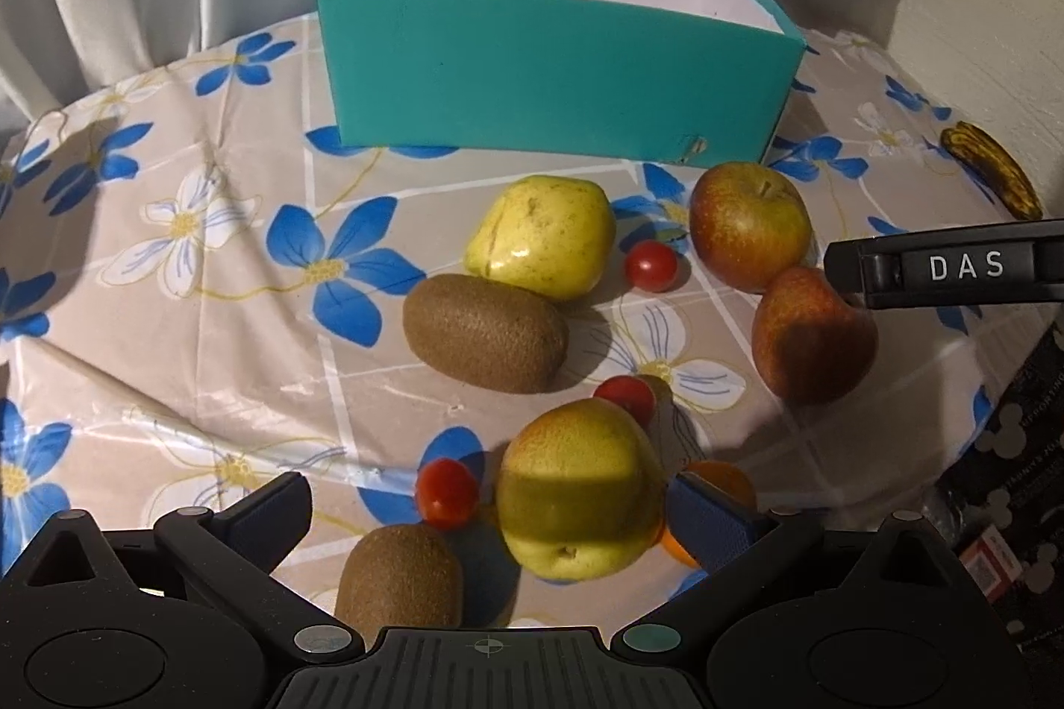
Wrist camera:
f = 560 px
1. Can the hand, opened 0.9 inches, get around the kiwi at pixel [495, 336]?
Nope.
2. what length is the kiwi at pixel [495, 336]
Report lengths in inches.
Maybe 3 inches.
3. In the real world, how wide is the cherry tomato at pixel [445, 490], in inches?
Looks like 1 inch.
